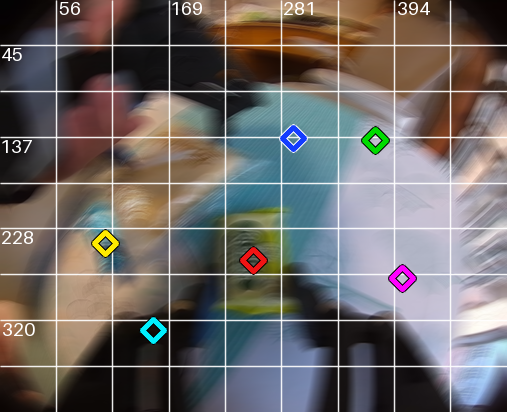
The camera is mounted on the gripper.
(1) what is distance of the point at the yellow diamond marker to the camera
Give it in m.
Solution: 0.119 metres from the camera.
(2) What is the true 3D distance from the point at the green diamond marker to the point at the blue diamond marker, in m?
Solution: Around 0.115 metres.
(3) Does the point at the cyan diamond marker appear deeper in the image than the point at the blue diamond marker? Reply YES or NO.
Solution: NO
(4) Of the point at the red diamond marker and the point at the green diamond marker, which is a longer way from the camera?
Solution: I think the point at the green diamond marker.
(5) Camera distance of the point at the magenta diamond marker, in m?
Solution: Its depth is about 0.118 metres.
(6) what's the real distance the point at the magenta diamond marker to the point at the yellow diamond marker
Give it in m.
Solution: About 0.241 metres apart.
